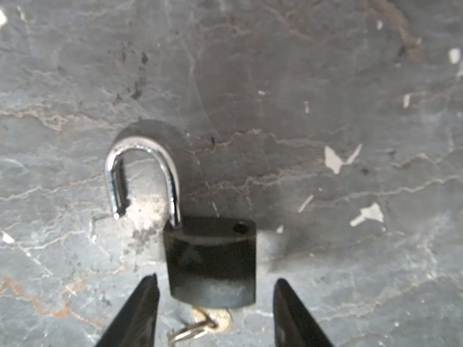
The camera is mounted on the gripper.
fingertips to the dark padlock near (211, 246) (inches): 0.8
